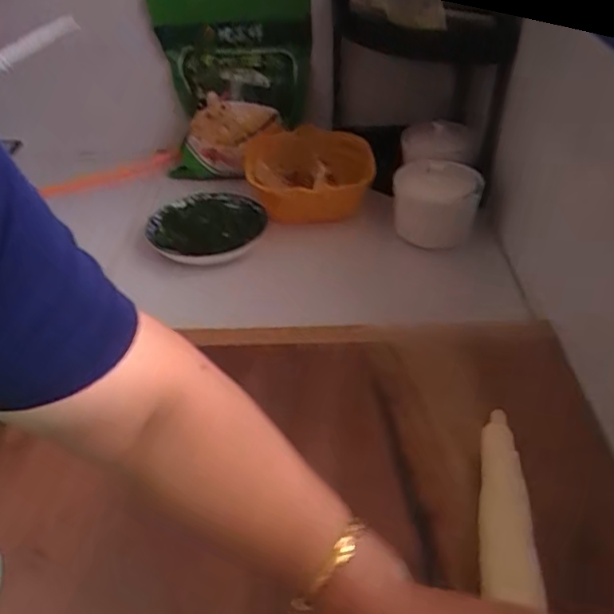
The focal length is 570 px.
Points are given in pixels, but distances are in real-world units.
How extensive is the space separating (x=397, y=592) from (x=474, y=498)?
0.18 meters

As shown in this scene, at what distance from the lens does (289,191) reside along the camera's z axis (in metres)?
0.87

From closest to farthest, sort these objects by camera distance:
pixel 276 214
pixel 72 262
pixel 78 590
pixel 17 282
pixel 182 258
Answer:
pixel 17 282
pixel 72 262
pixel 78 590
pixel 182 258
pixel 276 214

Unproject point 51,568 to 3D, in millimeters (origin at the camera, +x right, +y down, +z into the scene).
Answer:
(-210, 214, 471)

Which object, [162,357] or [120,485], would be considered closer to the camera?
[162,357]

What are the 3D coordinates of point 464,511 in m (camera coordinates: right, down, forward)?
(0.135, 0.175, 0.492)

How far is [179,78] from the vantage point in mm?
1045

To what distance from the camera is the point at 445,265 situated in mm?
868

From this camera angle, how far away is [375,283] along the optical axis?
1.04m

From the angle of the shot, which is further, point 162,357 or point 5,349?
point 162,357

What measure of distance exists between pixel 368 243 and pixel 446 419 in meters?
0.48

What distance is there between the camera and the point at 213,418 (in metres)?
0.33

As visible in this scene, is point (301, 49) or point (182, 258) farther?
point (301, 49)

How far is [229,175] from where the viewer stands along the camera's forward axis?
0.99 m

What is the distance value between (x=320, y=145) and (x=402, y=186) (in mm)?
153

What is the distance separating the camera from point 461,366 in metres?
0.63

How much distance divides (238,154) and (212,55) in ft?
0.62

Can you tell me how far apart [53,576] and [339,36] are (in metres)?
0.96

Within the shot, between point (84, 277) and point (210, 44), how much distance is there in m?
0.89

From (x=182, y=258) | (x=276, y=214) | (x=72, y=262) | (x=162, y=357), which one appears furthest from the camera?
(x=276, y=214)

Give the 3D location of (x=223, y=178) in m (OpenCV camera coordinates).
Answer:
(-0.145, -0.224, 1.000)

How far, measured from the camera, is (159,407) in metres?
0.31

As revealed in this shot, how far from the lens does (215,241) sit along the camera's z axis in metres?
0.83
